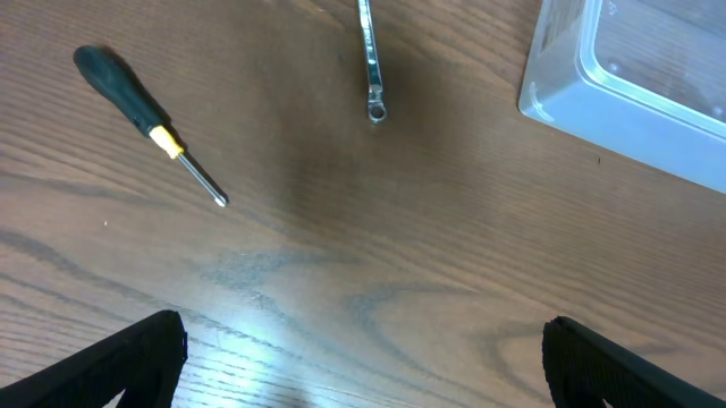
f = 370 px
fingertip-to-screwdriver at 104,73 lateral offset	184 millimetres to the left.
fingertip-to-shiny metal wrench at 377,108 lateral offset	10 millimetres to the right.
tool-frame up/down offset to the screwdriver at 104,73	42 millimetres up.
fingertip plane to the screwdriver at 104,73	201 millimetres.
